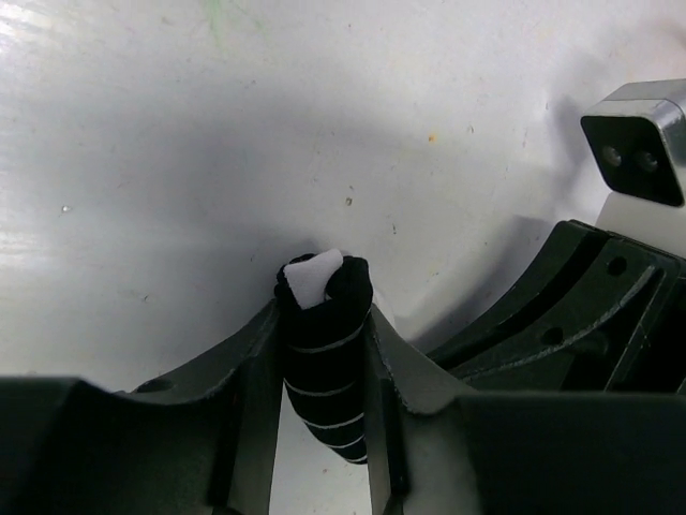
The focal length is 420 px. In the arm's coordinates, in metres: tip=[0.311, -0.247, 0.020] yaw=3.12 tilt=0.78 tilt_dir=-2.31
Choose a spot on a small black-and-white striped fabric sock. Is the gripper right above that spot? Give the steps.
Small black-and-white striped fabric sock: at (325, 292)
Spot straight below the gripper: (324, 310)
Gap right in the picture ≈ -0.005 m
Gap up in the picture ≈ 0.012 m
Picture right, in the arm's axes = (cos(yaw), sin(yaw)) = (cos(3.12), sin(3.12)) = (-1.000, 0.022)
Picture up, in the arm's axes = (-sin(yaw), cos(yaw)) = (-0.022, -1.000)
Move = gap right · picture right + gap up · picture up = -0.005 · (-1.000, 0.022) + 0.012 · (-0.022, -1.000) = (0.005, -0.012) m
Target = tip + move = (0.311, -0.247) + (0.005, -0.012) = (0.316, -0.259) m
Distance to move = √(0.005² + (-0.012)²) = 0.013 m
Lined up (within 0.02 m)? 0.013 < 0.02, so yes
